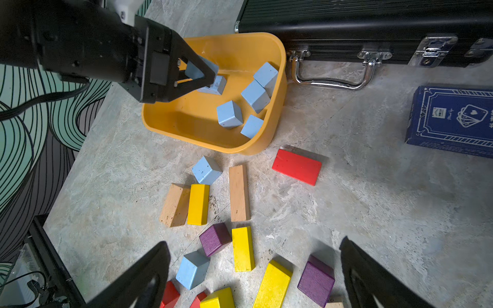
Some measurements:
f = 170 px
In which direction, leftward or rightward from the camera, would a sideways sweep of the blue cube located at column 190, row 275 bring it into contact with the red wooden block located at column 293, row 165? Rightward.
Would a leftward swipe starting at the blue cube located at column 190, row 275, as seen by the camera, head toward the red wooden block located at column 293, row 165? No.
